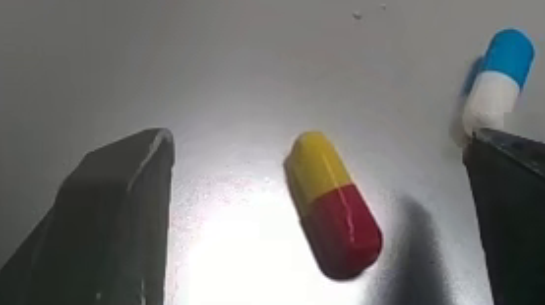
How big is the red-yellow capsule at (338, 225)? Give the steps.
Physical size ≈ 2.1 cm
Opposite edges: (296, 141), (362, 273)
Size in pixels = √((362 - 296)² + (273 - 141)²) = 148 px
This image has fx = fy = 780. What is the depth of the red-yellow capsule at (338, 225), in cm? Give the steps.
Depth = focal length × physical size / size in pixels = 780 × 2.1 / 148 = 11.1 cm
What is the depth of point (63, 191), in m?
0.091
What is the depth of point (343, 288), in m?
0.107
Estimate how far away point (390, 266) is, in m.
0.110
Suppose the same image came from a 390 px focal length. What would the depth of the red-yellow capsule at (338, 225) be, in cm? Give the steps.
Depth = focal length × physical size / size in pixels = 390 × 2.1 / 148 = 5.5 cm
